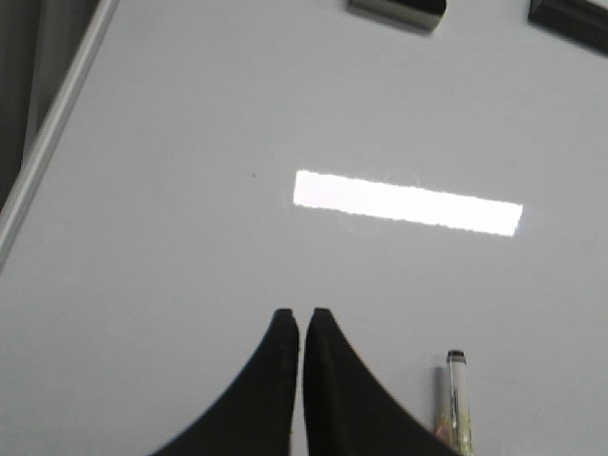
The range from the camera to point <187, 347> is 37 centimeters.
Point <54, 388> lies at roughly 34 centimeters from the camera.
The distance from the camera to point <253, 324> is 38 centimeters.
